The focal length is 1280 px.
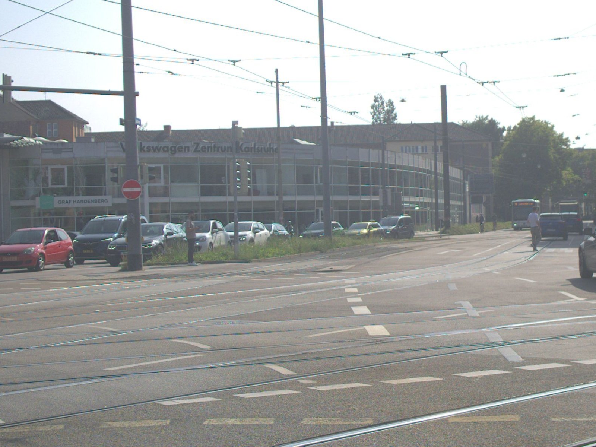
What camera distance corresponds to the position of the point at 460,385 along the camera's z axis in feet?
36.4

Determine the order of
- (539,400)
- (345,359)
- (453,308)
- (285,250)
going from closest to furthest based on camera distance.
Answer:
(539,400), (345,359), (453,308), (285,250)

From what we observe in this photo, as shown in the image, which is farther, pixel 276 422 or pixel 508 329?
pixel 508 329

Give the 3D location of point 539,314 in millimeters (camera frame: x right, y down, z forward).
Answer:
(3533, 1319, 18641)

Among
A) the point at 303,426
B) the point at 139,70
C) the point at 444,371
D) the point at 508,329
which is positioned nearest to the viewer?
the point at 303,426

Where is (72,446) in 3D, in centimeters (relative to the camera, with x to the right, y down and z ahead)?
(-147, 145, 838)

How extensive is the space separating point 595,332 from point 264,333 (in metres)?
4.20

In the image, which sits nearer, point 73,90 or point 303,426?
point 303,426

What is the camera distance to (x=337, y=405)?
9826mm

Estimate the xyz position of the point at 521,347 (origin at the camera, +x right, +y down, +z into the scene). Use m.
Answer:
(2.48, 1.36, 14.11)

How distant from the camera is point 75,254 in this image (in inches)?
1754

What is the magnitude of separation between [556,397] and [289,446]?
118 inches

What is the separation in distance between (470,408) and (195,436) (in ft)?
7.31

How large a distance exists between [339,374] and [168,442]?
3601mm

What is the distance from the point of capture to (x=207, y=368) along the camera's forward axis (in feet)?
41.9

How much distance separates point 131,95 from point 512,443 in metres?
31.6

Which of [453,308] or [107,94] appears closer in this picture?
[453,308]

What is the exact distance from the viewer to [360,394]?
10546 millimetres

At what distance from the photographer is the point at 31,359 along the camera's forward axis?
14.0m

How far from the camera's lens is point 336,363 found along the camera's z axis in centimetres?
1297

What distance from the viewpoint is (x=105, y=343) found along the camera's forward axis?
1571 centimetres

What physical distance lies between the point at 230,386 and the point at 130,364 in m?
2.27

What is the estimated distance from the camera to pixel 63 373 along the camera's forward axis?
41.0 ft
